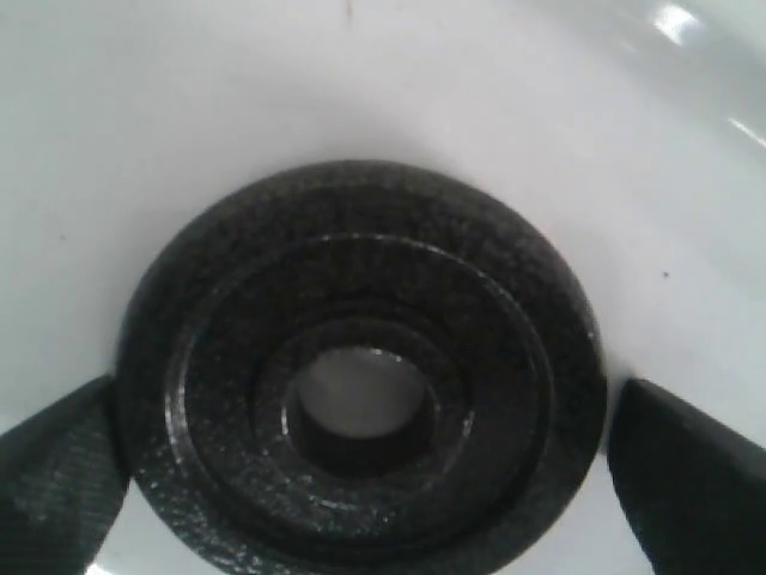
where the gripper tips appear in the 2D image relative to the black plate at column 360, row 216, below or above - below
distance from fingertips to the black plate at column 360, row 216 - 4.8 centimetres
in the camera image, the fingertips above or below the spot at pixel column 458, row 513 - above
